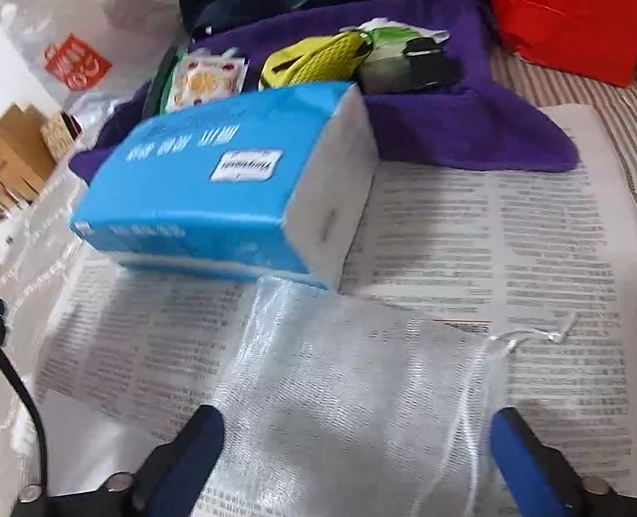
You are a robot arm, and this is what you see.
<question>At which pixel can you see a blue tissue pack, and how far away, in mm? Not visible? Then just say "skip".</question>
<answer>(230, 181), 125 mm</answer>
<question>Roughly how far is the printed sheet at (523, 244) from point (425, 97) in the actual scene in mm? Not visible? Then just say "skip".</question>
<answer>Approx. 83 mm</answer>
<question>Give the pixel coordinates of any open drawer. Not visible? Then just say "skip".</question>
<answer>skip</answer>
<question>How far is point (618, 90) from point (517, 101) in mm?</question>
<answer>Approx. 151 mm</answer>
